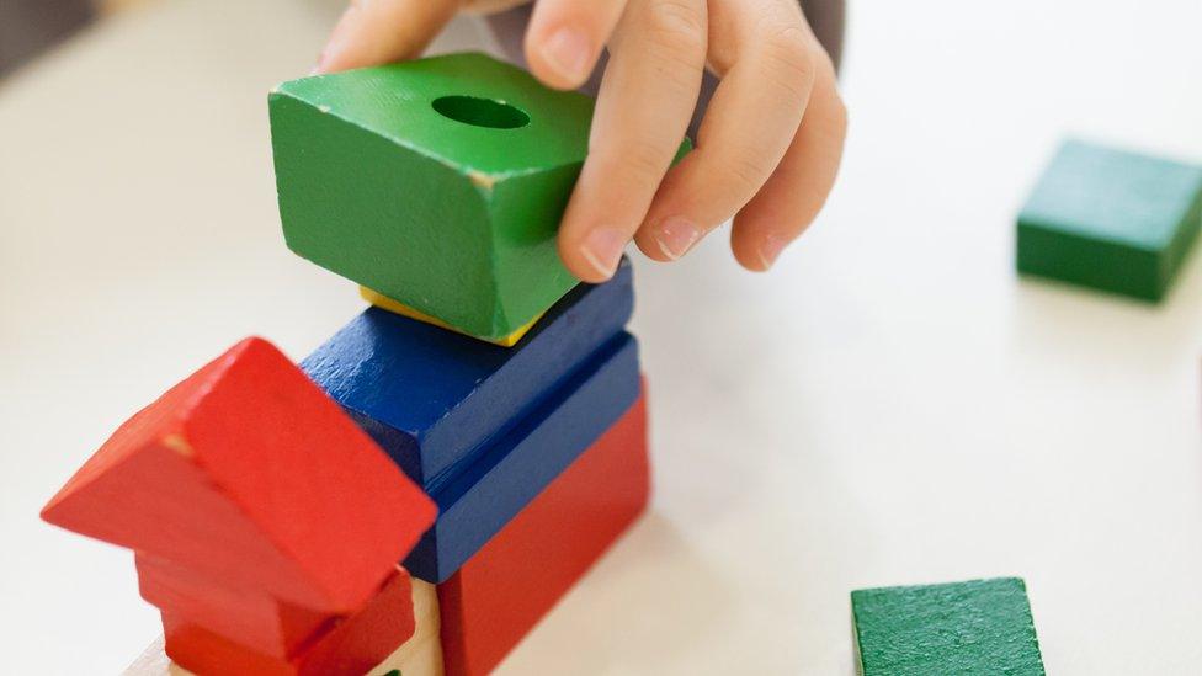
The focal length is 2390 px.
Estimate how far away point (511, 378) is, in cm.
31.7
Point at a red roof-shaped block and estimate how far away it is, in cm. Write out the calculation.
Location: (253, 485)
Opposite edges: (94, 456), (430, 522)
Span in pixels = √((430 - 94)² + (522 - 456)²) = 342 px
Actual span ≈ 4.0 cm
Depth = focal length · actual span / span in pixels = 2390 · 4.0 / 342 = 28.0 cm
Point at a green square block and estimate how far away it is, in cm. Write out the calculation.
Location: (434, 184)
Opposite edges: (271, 129), (557, 225)
Span in pixels = √((557 - 271)² + (225 - 129)²) = 302 px
Actual span ≈ 3.8 cm
Depth = focal length · actual span / span in pixels = 2390 · 3.8 / 302 = 30.1 cm
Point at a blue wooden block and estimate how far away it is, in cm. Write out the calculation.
Location: (458, 376)
Opposite edges: (345, 408), (626, 321)
Span in pixels = √((626 - 345)² + (408 - 321)²) = 294 px
Actual span ≈ 3.9 cm
Depth = focal length · actual span / span in pixels = 2390 · 3.9 / 294 = 31.7 cm
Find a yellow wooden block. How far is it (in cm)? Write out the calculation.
Location: (427, 319)
Opposite edges: (358, 292), (521, 339)
Span in pixels = √((521 - 358)² + (339 - 292)²) = 170 px
Actual span ≈ 2.3 cm
Depth = focal length · actual span / span in pixels = 2390 · 2.3 / 170 = 32.3 cm
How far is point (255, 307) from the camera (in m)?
0.41
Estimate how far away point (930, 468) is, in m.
0.36
